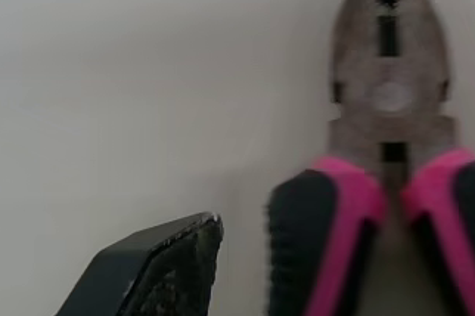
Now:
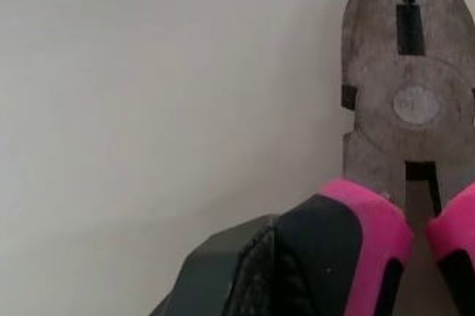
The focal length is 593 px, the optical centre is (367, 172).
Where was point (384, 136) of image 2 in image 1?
moved
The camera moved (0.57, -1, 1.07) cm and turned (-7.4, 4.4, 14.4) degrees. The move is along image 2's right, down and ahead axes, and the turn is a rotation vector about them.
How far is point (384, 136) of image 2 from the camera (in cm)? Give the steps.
Match in image 1: it moved, so can't triangulate
Depth by eye: about 9.6 cm
